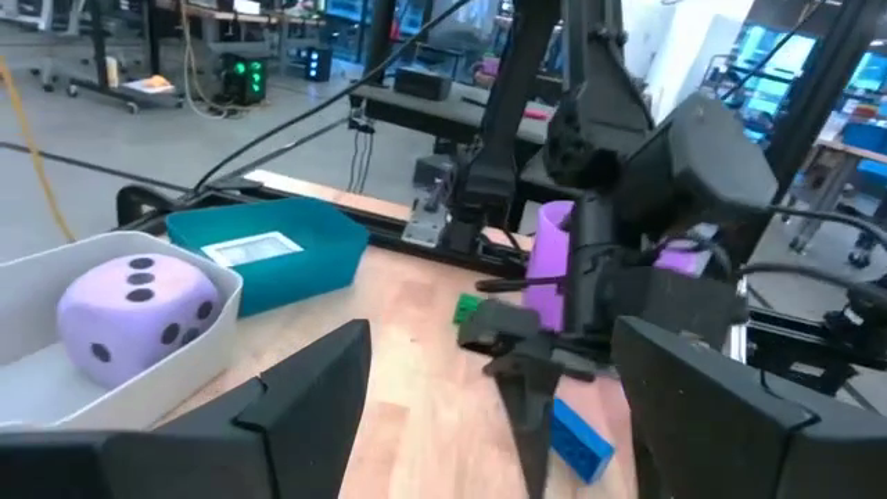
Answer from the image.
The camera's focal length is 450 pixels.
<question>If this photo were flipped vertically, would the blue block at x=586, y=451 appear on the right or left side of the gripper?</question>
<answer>right</answer>
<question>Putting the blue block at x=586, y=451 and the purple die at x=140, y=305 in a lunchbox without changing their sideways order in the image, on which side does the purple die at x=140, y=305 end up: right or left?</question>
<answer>left</answer>
